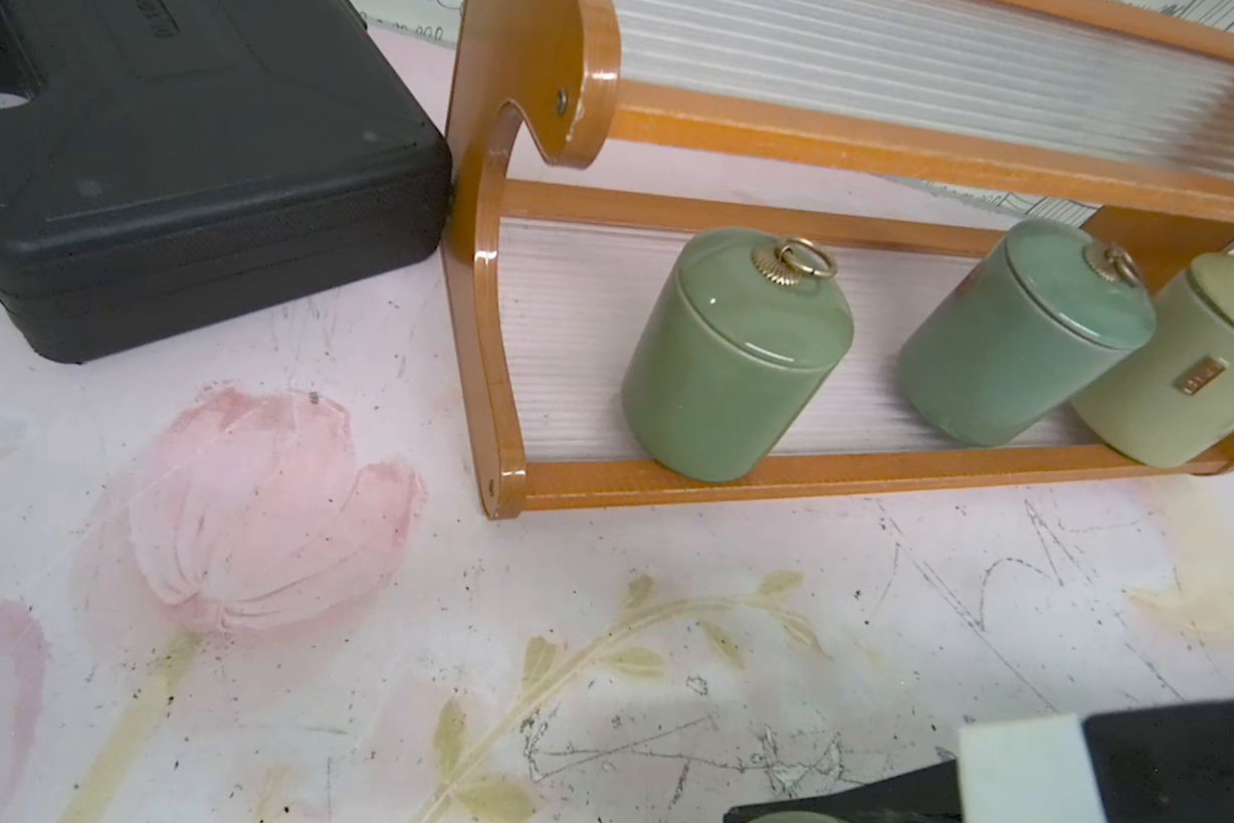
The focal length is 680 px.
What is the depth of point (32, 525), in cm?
24.8
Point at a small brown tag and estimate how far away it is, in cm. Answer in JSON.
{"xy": [1209, 369], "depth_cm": 35.5}
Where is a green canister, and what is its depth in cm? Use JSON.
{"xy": [747, 335], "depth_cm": 24.6}
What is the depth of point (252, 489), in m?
0.276
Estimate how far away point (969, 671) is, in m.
0.331
